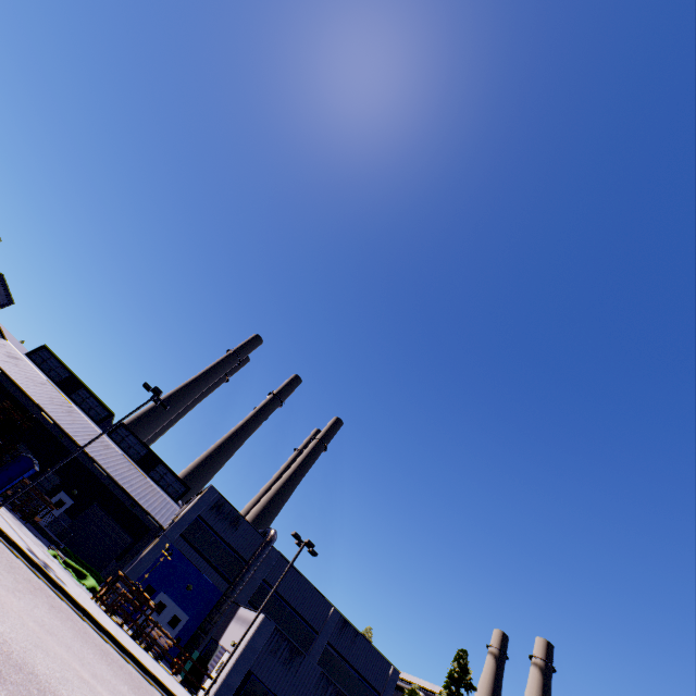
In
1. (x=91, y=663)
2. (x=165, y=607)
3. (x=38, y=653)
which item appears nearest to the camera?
(x=38, y=653)

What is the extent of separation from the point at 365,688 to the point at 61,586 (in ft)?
94.1

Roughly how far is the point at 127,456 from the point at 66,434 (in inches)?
391

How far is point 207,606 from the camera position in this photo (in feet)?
90.9

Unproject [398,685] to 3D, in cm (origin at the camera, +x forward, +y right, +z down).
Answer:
(5281, 767, 5124)

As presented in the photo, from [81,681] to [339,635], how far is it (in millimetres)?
29136

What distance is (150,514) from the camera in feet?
96.4

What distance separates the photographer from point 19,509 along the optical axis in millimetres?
26875

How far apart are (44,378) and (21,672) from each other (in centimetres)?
3639

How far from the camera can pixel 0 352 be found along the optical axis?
3100 cm

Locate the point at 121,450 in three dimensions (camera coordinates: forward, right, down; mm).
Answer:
(36812, -23986, 10871)

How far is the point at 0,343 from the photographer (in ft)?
107

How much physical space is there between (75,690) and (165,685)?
418 inches

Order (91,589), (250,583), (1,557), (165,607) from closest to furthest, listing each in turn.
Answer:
(1,557) < (91,589) < (165,607) < (250,583)

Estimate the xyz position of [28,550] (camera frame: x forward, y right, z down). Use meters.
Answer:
(16.31, -14.96, 9.51)

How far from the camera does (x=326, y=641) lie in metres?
30.7

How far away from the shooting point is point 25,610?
400 inches

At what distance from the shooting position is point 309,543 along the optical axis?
25000 millimetres

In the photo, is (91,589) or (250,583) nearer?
(91,589)

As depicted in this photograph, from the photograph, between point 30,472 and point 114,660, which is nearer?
point 114,660

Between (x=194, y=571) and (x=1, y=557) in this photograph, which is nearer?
(x=1, y=557)

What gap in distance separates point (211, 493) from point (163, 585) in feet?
23.5

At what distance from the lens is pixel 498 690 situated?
5094 centimetres
